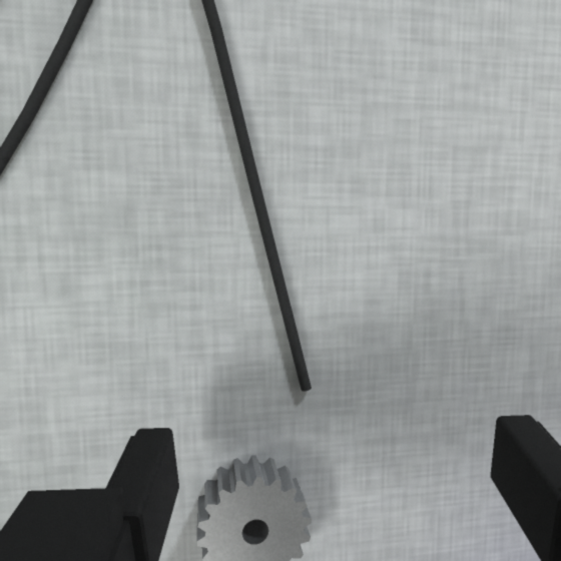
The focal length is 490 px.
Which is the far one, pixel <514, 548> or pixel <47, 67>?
Probably pixel <514, 548>.
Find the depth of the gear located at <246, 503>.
13.0 cm, roughly.
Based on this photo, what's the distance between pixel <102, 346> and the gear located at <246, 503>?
Around 5.7 cm, point to point.
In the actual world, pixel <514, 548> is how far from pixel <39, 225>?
They're about 17.7 cm apart.
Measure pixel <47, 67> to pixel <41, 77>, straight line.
About 0.3 cm, straight-line.
